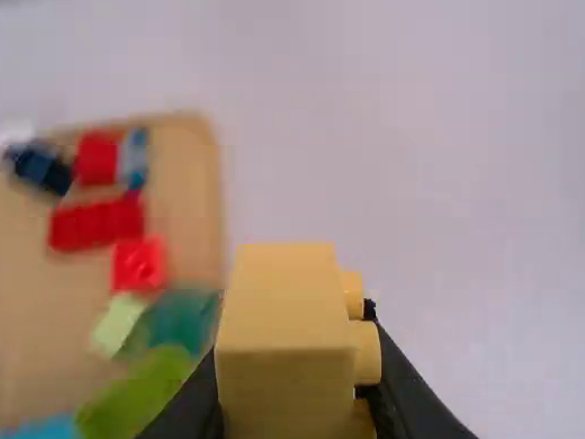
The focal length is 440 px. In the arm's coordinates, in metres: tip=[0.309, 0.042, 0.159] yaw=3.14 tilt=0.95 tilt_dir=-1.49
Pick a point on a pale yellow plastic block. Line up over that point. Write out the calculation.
Pale yellow plastic block: at (284, 347)
Where the gripper would land: (302, 345)
Gap right in the image ≈ 0.002 m
Gap up in the image ≈ -0.005 m
Image right, in the arm's axes = (cos(yaw), sin(yaw)) = (cos(3.14), sin(3.14)) = (-1.000, 0.002)
Image up, in the arm's axes = (-sin(yaw), cos(yaw)) = (-0.002, -1.000)
Move = gap right × image right + gap up × image up = 0.002 × (-1.000, 0.002) + (-0.005) × (-0.002, -1.000) = (-0.002, 0.005) m
Goal = tip + move = (0.309, 0.042) + (-0.002, 0.005) = (0.307, 0.047) m
Distance to move = √((-0.002)² + 0.005²) = 0.005 m
Already lined up (within 0.02 m)? 0.005 < 0.02, so yes
